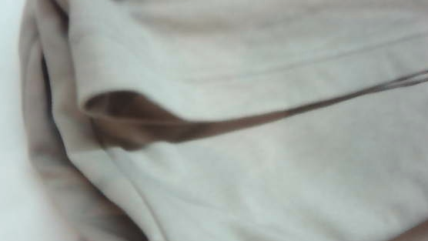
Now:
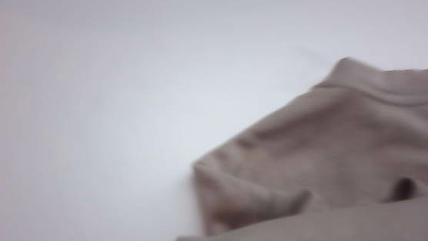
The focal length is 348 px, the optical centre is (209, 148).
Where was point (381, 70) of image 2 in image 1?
out of view
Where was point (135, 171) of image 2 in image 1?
out of view
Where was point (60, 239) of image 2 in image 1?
out of view
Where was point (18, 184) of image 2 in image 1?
out of view
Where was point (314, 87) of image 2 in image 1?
out of view
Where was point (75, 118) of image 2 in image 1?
out of view
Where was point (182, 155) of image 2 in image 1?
out of view
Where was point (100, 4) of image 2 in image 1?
out of view
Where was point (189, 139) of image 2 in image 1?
out of view
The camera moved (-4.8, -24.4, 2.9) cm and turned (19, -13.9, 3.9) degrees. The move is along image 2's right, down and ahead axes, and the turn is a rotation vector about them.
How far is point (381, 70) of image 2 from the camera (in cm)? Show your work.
Same point in image 1: out of view, so can't triangulate
Depth by eye ≈ 24.7 cm
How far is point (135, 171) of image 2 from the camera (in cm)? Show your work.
Same point in image 1: out of view, so can't triangulate
Depth by eye ≈ 22.0 cm
